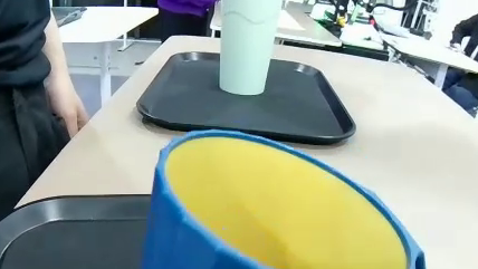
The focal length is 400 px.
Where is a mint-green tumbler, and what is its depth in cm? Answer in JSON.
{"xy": [251, 3], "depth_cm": 48.2}
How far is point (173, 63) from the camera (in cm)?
64.3
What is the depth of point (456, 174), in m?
0.42
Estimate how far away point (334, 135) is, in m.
0.46
